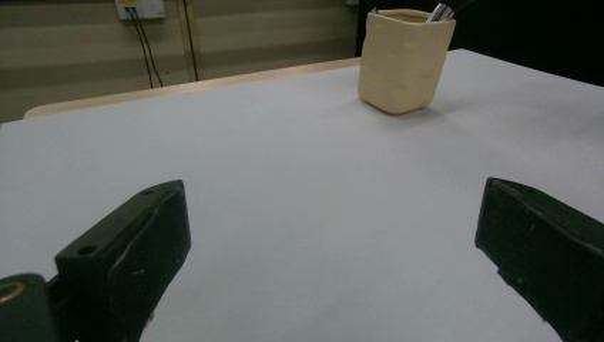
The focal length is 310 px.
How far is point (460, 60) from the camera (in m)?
0.607
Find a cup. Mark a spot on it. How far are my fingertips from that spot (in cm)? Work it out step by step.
Where the fingertips would meet: pixel (328, 191), depth ≈ 11.4 cm
Cup: pixel (405, 46), depth ≈ 33.7 cm
Ahead = object depth − fingertip depth = 33.7 − 11.4 = 22.3 cm
Right of the fingertips ≈ 10.3 cm
Down from the fingertips ≈ -14.4 cm
Distance = √(ahead² + right² + down²) = √(22.3² + 10.3² + (-14.4)²) = 28.5 cm
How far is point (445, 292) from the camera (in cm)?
19.0
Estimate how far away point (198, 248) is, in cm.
21.1
